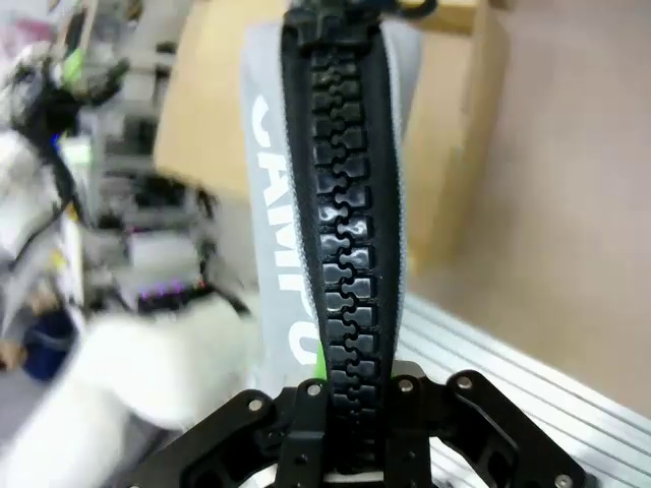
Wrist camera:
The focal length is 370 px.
**Tell me how far into the scene pixel (79, 29) sits, measured from the camera.
[1] 131.2 inches [2] 81.4 inches [3] 50.5 inches [4] 211.6 inches**
[3] 50.5 inches

**Work out how far pixel (515, 399) is from the camera's viewpoint.
[1] 8.3 inches [2] 13.3 inches**
[2] 13.3 inches

**Find the depth of pixel (157, 244).
[1] 162.9 inches [2] 80.0 inches [3] 39.3 inches**
[2] 80.0 inches

**distance from pixel (125, 35) to pixel (157, 244)?
[1] 98.8 inches [2] 46.4 inches**
[1] 98.8 inches

